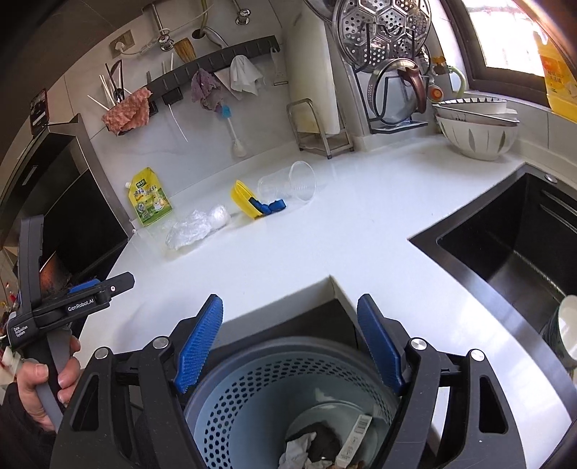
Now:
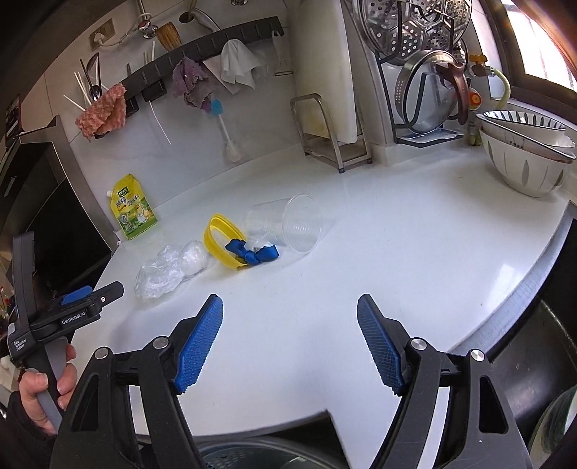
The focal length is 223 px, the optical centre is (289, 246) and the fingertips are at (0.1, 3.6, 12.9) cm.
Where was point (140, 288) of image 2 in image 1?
[173, 240]
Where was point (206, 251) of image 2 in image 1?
[228, 212]
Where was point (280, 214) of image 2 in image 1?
[286, 175]
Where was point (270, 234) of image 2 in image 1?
[278, 191]
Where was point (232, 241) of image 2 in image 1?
[251, 198]
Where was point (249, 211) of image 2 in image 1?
[261, 180]
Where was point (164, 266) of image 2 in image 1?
[194, 222]
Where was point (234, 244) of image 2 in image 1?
[253, 200]
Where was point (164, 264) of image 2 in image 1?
[194, 221]
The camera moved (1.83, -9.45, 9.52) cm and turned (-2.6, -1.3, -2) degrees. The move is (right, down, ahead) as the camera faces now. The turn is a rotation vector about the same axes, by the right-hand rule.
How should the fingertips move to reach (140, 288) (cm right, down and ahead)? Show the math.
Same point in image 1: (173, 240)
Lens distortion: too large to triangulate
Depth by eye ≈ 26.5 cm
Right of the camera ≈ -21.6 cm
Down from the camera ≈ 6.2 cm
From the fingertips = (right, down, depth) − fingertips = (-21.6, 6.2, 26.5) − (0.1, 3.6, 12.9) = (-21.7, 2.6, 13.6) cm
Between the fingers? no
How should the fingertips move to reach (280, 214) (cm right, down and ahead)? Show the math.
Same point in image 1: (286, 175)
Lens distortion: too large to triangulate
Depth by eye ≈ 24.3 cm
Right of the camera = (x − centre x) × depth ÷ focal length = (280 − 289) × 24.3 ÷ 223 = -1.0 cm
Down from the camera = (y − centre y) × depth ÷ focal length = (214 − 246) × 24.3 ÷ 223 = -3.5 cm
From the fingertips = (right, down, depth) − fingertips = (-1.0, -3.5, 24.3) − (0.1, 3.6, 12.9) = (-1.1, -7.1, 11.4) cm
Between the fingers? no
